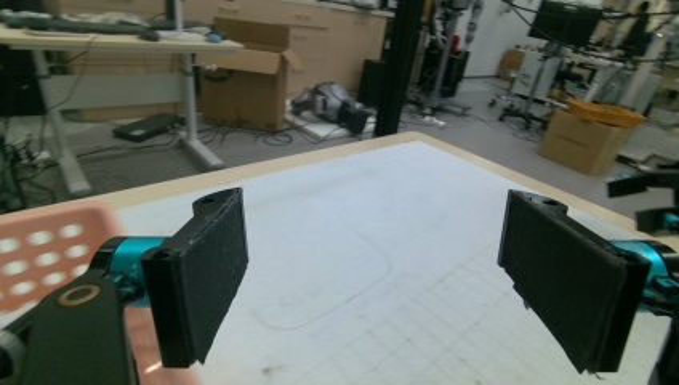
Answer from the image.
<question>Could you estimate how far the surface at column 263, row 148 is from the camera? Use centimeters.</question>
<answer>213.5 centimeters</answer>
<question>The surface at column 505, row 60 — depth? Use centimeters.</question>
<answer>467.3 centimeters</answer>
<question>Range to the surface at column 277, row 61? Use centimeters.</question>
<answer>213.1 centimeters</answer>
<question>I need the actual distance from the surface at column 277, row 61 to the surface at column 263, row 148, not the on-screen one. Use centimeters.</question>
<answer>53.9 centimeters</answer>
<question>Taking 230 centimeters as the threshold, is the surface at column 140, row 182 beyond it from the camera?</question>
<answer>nope</answer>
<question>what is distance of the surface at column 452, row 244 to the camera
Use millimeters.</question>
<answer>387 millimeters</answer>
